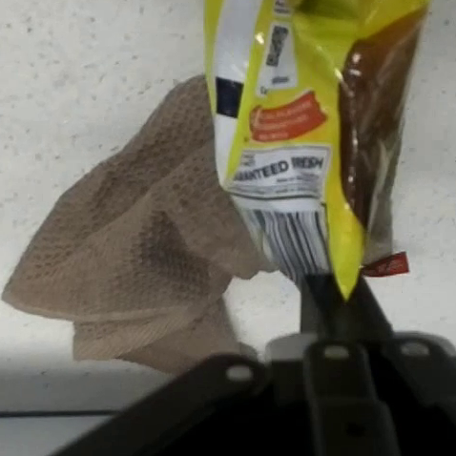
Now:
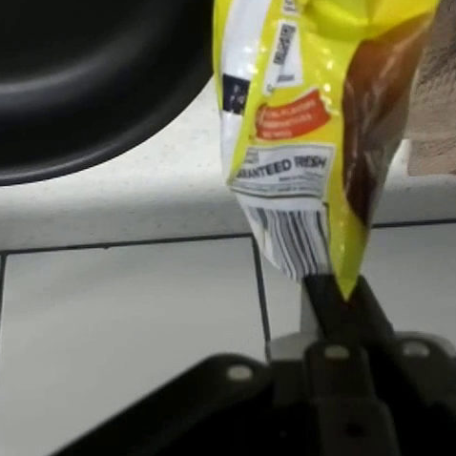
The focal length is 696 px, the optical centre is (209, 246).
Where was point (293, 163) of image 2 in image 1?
moved
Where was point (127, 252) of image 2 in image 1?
out of view
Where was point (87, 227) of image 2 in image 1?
out of view
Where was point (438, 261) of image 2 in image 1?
out of view
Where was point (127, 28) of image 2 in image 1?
out of view
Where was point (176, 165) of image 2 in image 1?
out of view
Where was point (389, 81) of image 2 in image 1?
moved
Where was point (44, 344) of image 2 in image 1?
out of view
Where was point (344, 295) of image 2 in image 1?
on the gripper
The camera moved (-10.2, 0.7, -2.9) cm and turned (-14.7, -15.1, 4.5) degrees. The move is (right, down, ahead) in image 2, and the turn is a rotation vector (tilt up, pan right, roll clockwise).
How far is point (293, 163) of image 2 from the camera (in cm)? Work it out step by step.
Same point in image 1: it moved, so can't triangulate
Estimated depth ≈ 14.9 cm
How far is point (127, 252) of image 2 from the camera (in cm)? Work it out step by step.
Same point in image 1: out of view, so can't triangulate
Estimated depth ≈ 55.8 cm
